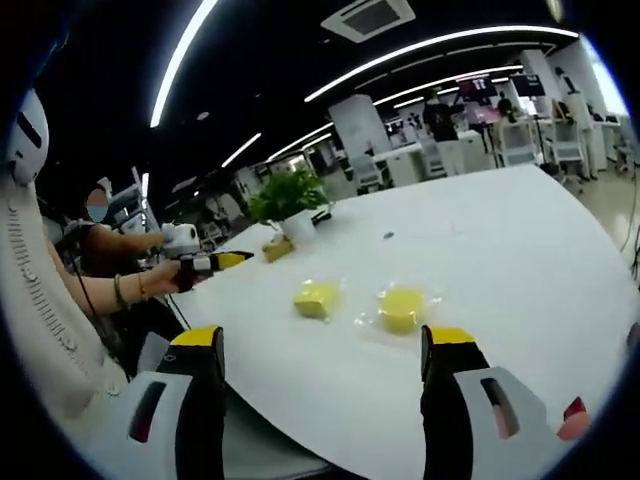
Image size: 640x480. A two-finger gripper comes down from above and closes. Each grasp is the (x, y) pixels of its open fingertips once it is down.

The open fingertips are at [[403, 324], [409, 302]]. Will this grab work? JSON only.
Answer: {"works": false, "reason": "too_narrow"}

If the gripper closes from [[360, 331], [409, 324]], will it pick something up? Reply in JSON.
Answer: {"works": false, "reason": "finger_hits_object"}

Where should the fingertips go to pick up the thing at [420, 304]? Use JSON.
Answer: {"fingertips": [[380, 320], [427, 305]]}

